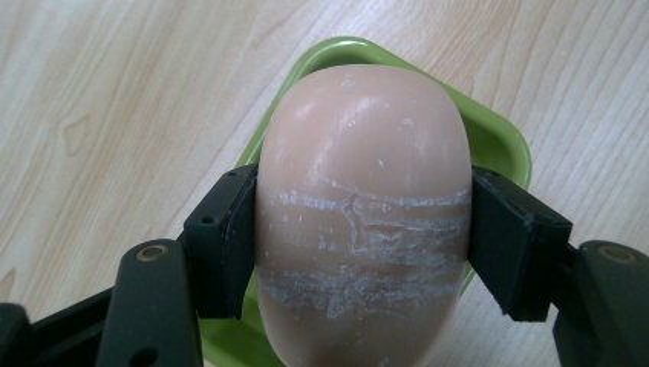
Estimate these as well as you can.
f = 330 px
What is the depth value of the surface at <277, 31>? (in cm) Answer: roughly 15.1 cm
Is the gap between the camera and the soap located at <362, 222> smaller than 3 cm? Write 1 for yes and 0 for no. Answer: 0
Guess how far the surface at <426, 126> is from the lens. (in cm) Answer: roughly 7.1 cm
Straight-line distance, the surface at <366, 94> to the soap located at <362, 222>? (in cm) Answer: roughly 2.8 cm
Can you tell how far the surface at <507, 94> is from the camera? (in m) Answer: roughly 0.146 m
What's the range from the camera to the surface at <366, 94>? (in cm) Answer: roughly 7.2 cm
